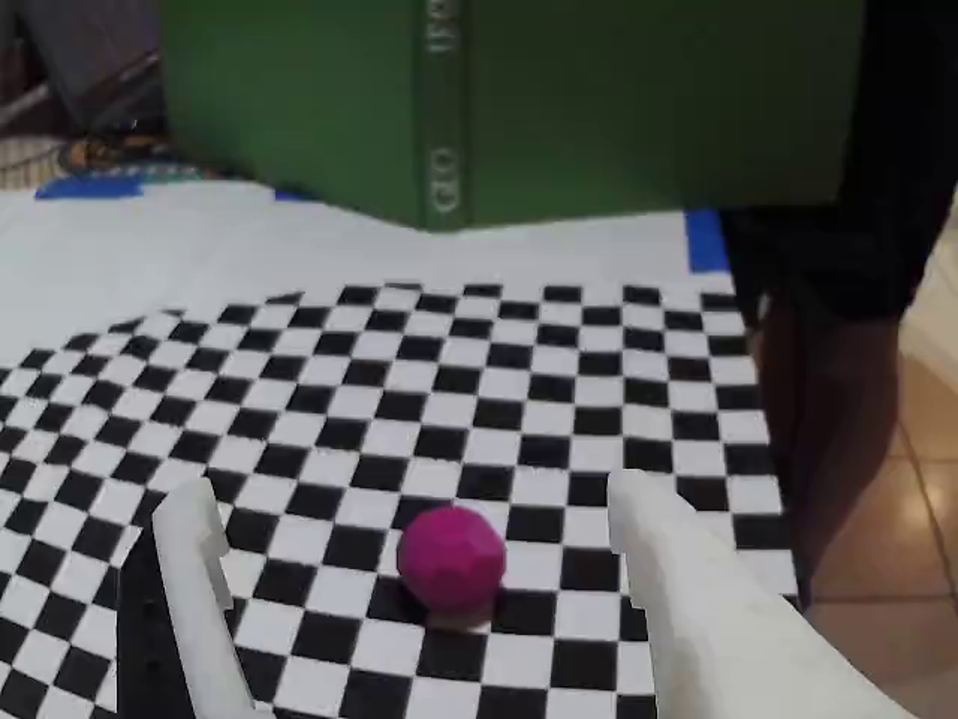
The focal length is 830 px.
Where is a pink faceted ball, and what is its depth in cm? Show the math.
Location: (451, 560)
Edges: (398, 560), (505, 560)
Size in pixels = 505 - 398 = 107 px
True size ≈ 3.2 cm
Depth = focal length * true size / size in pixels = 830 * 3.2 / 107 = 24.8 cm
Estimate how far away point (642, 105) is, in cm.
45.3
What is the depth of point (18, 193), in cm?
52.5
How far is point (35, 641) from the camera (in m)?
0.212
